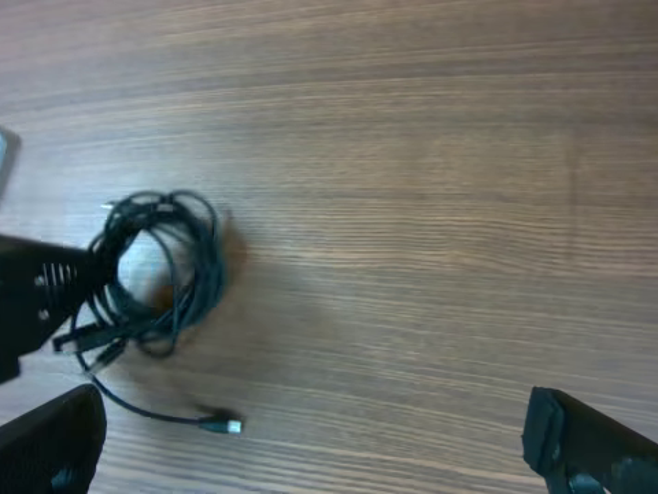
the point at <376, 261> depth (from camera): 30.8 centimeters.
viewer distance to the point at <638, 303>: 26.5 centimeters.
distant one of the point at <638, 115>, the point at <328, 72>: The point at <328, 72>.
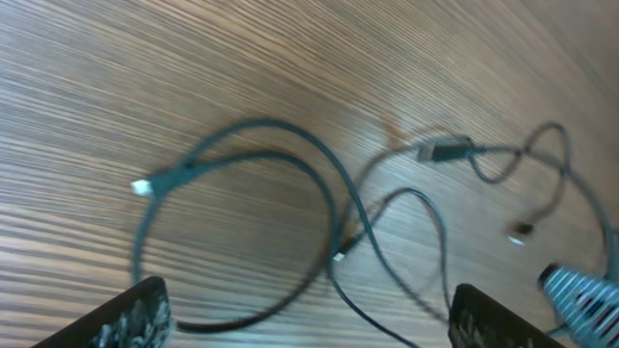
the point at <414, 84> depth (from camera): 29.8 centimeters.
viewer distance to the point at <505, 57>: 34.2 centimeters.
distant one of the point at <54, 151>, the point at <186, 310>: The point at <186, 310>.
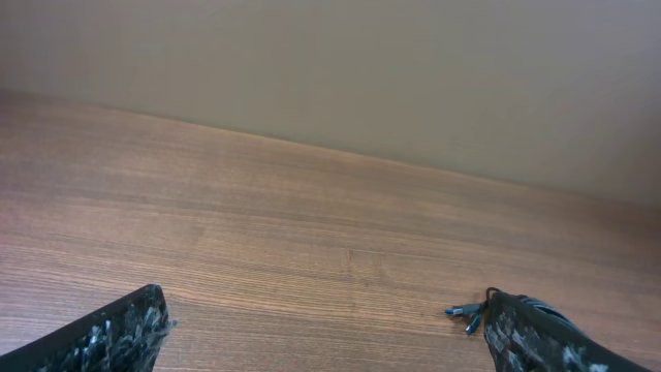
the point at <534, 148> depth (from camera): 65.8 centimeters.
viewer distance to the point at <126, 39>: 53.1 centimeters.
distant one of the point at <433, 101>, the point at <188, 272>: The point at <433, 101>.
